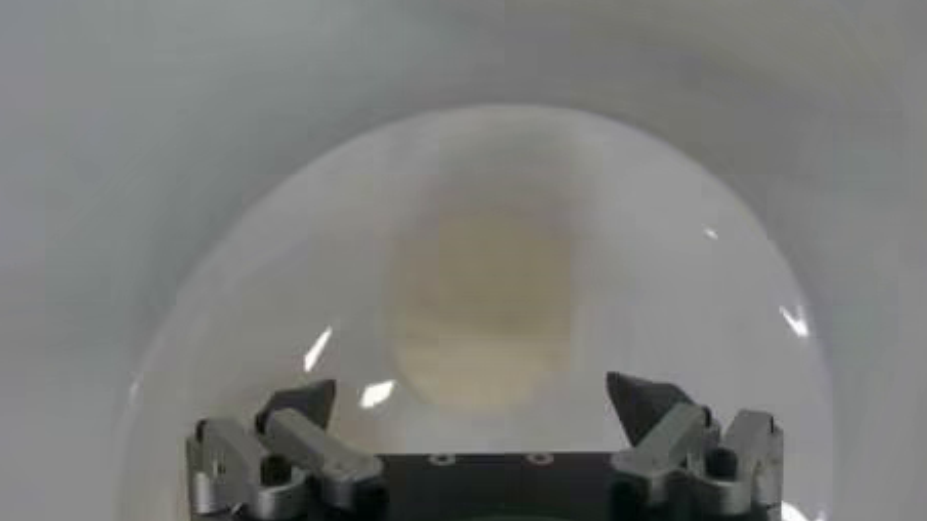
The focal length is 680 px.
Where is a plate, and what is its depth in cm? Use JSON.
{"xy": [195, 380], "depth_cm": 25.7}
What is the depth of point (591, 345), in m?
0.30
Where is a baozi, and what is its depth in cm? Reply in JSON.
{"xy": [491, 308], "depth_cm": 28.8}
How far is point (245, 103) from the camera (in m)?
0.27
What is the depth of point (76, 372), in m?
0.26
